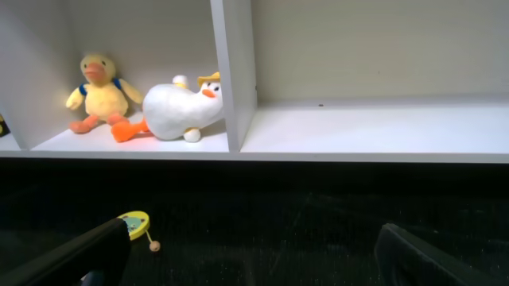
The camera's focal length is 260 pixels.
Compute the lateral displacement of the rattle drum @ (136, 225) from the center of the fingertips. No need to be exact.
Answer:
left by 15 cm
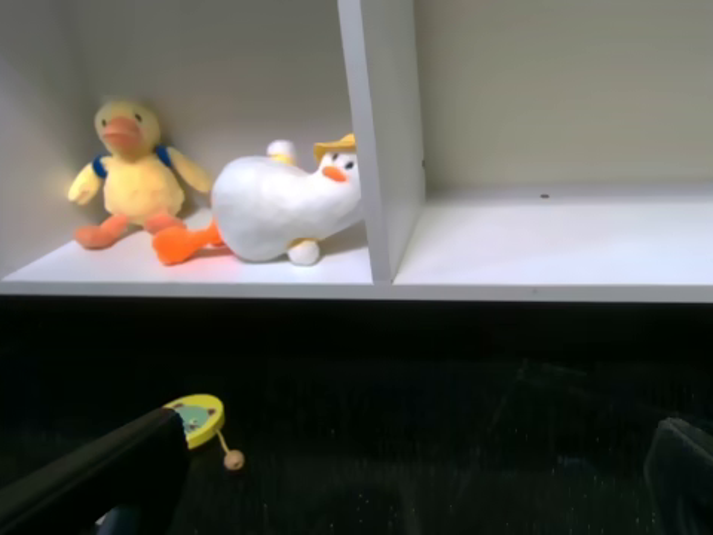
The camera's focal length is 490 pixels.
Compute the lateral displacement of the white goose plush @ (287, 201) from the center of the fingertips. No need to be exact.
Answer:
left by 9 cm
